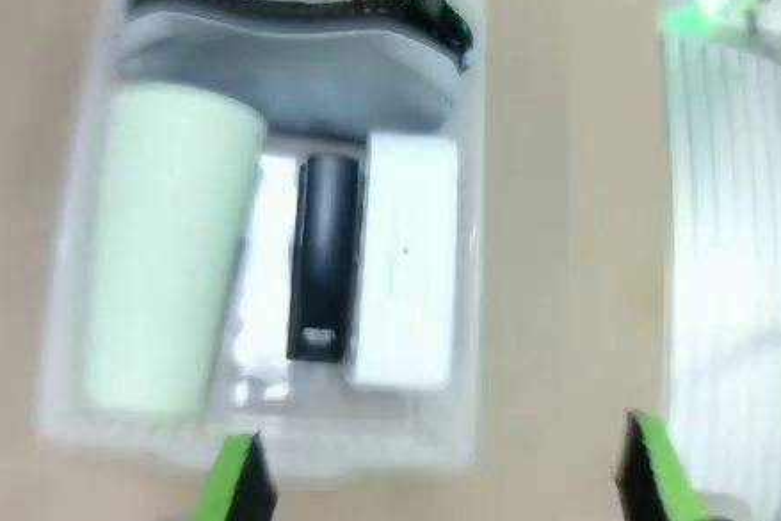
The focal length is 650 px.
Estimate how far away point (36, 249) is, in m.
0.351
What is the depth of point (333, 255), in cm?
34.2
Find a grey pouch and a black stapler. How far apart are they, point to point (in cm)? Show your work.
Grey pouch: at (297, 77), depth: about 33.6 cm
Black stapler: at (326, 256), depth: about 34.2 cm
Gap in the image plane: about 9.8 cm
Depth gap = 34.2 - 33.6 = 0.6 cm
Straight-line distance = sqrt(gap in the image plane^2 + depth gap^2) = sqrt(9.8^2 + 0.6^2) = 9.8 cm
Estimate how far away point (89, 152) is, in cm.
30.2
